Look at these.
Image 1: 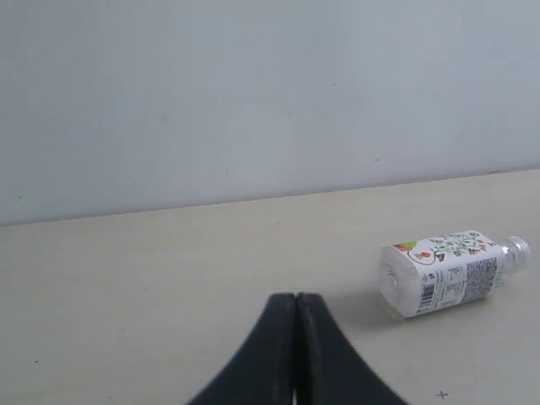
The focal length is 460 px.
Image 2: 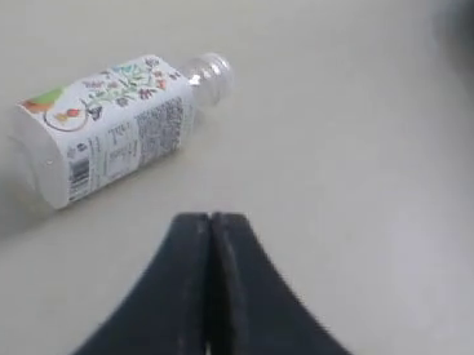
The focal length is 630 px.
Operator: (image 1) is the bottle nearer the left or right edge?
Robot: right
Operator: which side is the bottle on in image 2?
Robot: left
